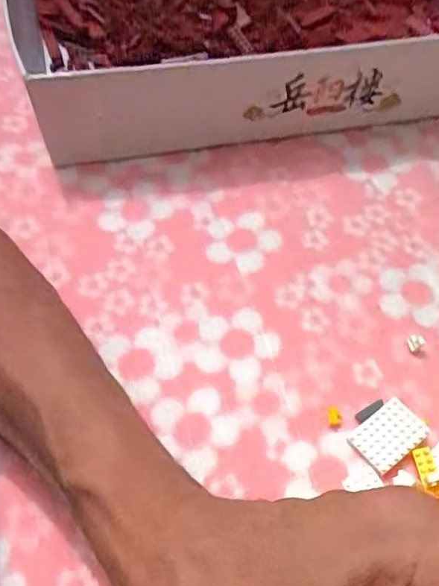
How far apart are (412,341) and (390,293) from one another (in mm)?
37

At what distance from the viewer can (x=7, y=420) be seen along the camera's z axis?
20.9cm

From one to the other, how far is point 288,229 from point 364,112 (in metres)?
0.11

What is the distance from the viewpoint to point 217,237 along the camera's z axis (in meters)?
0.33

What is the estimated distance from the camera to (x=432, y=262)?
12.69 inches

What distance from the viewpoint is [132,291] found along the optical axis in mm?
304

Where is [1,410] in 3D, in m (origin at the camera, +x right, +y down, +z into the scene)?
(-0.083, 0.045, 0.210)

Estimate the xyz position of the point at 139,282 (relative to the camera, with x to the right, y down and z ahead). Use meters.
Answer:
(-0.043, -0.005, 0.309)

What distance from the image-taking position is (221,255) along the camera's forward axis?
0.32 meters

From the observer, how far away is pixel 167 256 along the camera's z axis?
321mm

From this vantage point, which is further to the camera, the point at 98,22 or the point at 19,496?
the point at 98,22

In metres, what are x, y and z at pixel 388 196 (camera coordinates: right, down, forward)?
(0.106, -0.059, 0.354)

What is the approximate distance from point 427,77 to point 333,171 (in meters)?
0.09

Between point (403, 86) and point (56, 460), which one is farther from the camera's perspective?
point (403, 86)

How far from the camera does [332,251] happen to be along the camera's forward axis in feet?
1.07

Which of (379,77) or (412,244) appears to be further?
(379,77)

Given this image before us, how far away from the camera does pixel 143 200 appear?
34.4cm

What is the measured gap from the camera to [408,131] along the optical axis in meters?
0.40

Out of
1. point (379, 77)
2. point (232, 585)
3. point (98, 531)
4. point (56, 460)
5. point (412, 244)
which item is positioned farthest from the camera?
point (379, 77)

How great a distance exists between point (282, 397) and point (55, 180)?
192 millimetres

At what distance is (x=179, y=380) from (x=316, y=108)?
0.678 ft

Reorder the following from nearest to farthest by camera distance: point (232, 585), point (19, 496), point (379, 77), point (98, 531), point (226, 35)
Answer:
point (232, 585)
point (98, 531)
point (19, 496)
point (379, 77)
point (226, 35)

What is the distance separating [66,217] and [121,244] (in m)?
0.04
